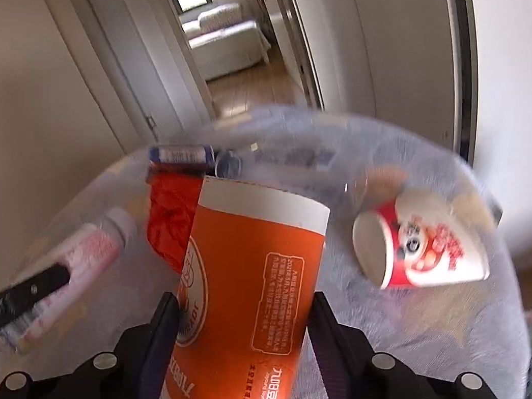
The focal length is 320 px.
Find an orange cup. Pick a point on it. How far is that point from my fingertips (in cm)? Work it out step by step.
Where the fingertips would meet: pixel (247, 313), depth ≈ 12.9 cm
Orange cup: pixel (250, 271), depth ≈ 9.9 cm
Ahead = object depth - fingertip depth = 9.9 - 12.9 = -3.0 cm
Right of the fingertips ≈ 0.1 cm
Down from the fingertips ≈ -2.2 cm
Total distance = √(ahead² + right² + down²) = √((-3.0)² + 0.1² + (-2.2)²) = 3.7 cm
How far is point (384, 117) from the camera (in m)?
0.944
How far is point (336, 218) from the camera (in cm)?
26.2
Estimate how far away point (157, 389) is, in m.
0.083
